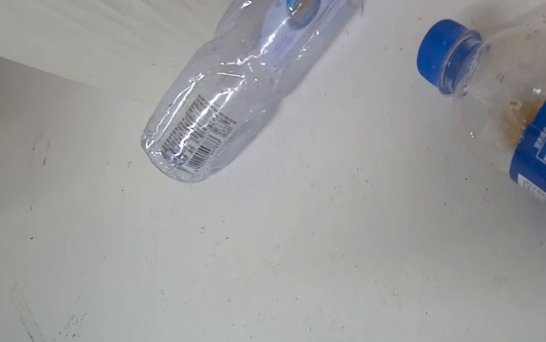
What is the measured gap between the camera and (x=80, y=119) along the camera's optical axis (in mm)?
460

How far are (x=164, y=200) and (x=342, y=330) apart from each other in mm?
182

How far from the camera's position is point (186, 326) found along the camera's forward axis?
12.27 inches

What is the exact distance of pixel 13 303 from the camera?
453 mm

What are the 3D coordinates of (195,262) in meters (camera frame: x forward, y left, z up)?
(0.319, 0.050, -0.061)

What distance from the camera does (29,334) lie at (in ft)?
1.396

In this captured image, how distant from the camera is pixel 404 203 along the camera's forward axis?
226mm

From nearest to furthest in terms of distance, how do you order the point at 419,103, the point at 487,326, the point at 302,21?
1. the point at 487,326
2. the point at 419,103
3. the point at 302,21

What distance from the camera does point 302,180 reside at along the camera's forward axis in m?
0.276

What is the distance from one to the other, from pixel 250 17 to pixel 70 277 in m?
0.272

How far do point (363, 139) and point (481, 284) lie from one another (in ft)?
0.353

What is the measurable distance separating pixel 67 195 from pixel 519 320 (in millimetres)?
399

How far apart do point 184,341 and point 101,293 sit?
0.102m

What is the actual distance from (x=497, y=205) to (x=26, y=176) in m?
0.460

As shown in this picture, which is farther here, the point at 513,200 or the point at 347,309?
the point at 347,309

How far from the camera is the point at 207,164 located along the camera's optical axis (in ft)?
0.972

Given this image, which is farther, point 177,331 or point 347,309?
point 177,331

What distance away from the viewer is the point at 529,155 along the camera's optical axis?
5.54 inches

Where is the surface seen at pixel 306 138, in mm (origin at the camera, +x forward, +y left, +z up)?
(281, -25, 20)

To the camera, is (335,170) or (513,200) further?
(335,170)

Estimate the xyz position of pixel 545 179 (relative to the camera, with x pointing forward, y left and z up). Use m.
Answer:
(0.139, -0.105, -0.003)

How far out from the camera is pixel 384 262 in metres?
0.226

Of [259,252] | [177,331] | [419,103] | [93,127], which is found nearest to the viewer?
[419,103]
